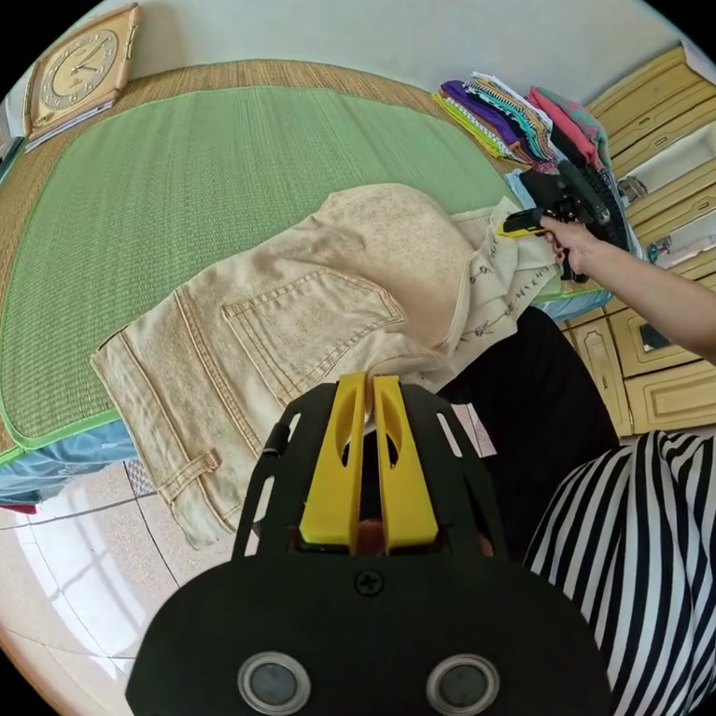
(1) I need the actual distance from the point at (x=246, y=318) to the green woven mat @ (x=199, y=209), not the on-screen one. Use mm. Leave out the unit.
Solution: 207
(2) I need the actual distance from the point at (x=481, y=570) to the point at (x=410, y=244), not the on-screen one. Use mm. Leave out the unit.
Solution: 441
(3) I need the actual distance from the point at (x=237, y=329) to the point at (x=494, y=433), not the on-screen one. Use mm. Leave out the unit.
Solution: 444
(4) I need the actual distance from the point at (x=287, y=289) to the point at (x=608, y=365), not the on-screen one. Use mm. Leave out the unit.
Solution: 1831
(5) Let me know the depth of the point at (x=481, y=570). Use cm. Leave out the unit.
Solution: 4.2
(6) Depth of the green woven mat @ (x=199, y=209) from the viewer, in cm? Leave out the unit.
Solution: 31.4
